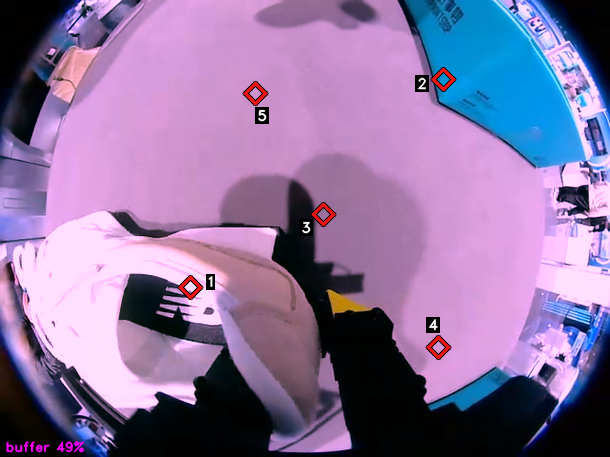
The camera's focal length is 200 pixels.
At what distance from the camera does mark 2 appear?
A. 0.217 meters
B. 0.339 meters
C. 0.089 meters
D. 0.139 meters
D
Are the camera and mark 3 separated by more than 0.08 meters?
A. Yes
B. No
A
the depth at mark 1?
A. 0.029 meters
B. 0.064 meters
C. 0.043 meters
B
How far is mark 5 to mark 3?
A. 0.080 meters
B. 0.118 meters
B
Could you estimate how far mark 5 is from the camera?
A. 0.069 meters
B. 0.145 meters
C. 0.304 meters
B
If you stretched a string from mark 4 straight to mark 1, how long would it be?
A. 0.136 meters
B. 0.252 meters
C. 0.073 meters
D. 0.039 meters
B
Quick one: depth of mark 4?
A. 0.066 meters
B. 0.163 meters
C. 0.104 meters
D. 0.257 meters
B
